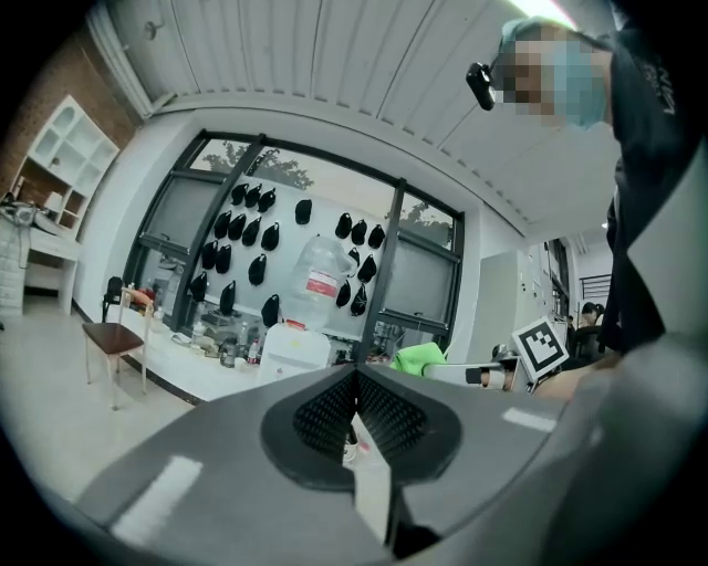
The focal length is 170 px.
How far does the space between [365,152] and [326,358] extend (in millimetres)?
1892

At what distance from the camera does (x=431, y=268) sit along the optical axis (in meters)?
1.65

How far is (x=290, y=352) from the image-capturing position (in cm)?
68.4

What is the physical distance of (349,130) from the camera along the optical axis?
1.31 meters

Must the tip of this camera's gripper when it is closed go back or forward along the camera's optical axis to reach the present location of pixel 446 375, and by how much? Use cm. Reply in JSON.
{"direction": "forward", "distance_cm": 7.0}

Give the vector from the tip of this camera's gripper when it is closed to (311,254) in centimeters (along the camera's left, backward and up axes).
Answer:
(21.5, -69.8, 18.6)

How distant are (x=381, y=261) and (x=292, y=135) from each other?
5.531ft

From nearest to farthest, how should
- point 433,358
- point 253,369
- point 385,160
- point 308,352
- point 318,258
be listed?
point 433,358
point 308,352
point 318,258
point 253,369
point 385,160

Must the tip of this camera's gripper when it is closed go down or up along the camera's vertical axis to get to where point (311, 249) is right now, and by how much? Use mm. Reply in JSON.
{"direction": "up", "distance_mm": 216}

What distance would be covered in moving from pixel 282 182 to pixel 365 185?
88.4cm

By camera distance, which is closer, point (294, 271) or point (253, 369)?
point (294, 271)

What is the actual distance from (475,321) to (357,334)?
3.665 feet

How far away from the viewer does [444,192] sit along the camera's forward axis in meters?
1.68

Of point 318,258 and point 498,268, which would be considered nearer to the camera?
point 318,258

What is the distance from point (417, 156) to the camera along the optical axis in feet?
4.65

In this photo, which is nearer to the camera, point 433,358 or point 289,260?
point 433,358

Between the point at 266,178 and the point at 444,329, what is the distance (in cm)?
244.5

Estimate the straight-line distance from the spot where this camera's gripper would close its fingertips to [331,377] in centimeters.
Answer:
2.9

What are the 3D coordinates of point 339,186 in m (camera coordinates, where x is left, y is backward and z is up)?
(0.147, -1.612, 1.007)

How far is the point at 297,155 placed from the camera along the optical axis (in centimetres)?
156.3

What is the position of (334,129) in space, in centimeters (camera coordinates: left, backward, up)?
(18.0, -128.8, 148.7)

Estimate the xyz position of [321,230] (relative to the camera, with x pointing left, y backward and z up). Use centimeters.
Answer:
(29.2, -148.5, 47.1)

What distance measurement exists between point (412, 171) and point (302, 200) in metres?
1.20

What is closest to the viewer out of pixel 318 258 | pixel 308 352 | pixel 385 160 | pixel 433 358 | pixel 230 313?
pixel 433 358

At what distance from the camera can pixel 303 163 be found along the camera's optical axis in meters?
1.57

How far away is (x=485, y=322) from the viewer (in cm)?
122.9

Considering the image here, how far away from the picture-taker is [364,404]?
0.10m
